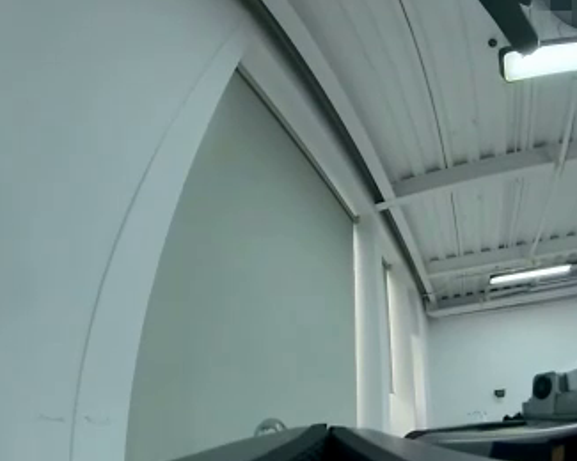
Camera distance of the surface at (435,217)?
267 cm
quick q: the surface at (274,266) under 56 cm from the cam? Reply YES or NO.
NO
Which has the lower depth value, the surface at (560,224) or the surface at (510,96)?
the surface at (510,96)
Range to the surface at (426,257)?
341 cm
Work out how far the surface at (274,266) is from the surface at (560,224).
358 cm
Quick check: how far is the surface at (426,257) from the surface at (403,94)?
246 cm
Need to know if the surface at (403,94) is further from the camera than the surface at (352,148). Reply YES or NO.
NO
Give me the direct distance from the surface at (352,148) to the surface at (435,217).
134 cm
